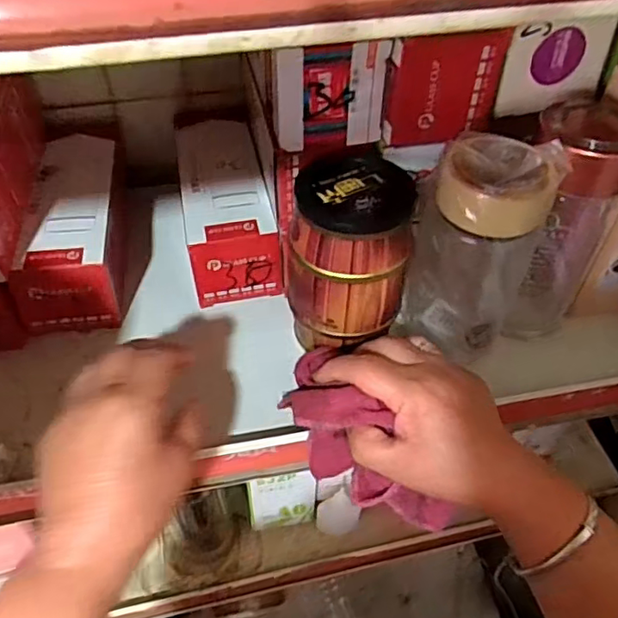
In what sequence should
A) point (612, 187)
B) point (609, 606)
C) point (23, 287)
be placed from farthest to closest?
point (23, 287) → point (612, 187) → point (609, 606)

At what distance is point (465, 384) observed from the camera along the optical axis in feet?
1.157

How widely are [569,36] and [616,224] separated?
0.125m

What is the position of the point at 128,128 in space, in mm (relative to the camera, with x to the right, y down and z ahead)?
(-179, -179, 569)

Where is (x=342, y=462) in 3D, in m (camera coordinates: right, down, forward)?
(0.021, 0.095, 0.361)

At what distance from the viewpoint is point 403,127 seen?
1.235ft

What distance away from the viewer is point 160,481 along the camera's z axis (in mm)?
281

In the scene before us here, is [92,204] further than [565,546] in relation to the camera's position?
Yes

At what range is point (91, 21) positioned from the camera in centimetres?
12.2

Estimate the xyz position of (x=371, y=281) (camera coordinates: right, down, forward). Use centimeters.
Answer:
(4.0, -1.7, 36.7)

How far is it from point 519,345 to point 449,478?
0.627ft

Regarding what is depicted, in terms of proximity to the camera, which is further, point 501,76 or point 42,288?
point 42,288

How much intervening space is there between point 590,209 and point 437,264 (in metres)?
0.104

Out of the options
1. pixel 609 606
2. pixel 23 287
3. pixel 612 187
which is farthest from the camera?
pixel 23 287

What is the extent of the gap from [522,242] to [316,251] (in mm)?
128

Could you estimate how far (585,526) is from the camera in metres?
0.311

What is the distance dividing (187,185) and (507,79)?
251mm

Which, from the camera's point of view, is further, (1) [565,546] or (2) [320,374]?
(2) [320,374]

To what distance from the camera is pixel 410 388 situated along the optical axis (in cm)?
33.8

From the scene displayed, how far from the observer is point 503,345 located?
0.484 m

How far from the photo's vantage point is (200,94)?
561 millimetres

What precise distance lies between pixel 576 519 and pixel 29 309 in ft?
1.244

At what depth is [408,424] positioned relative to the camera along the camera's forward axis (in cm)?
33.5
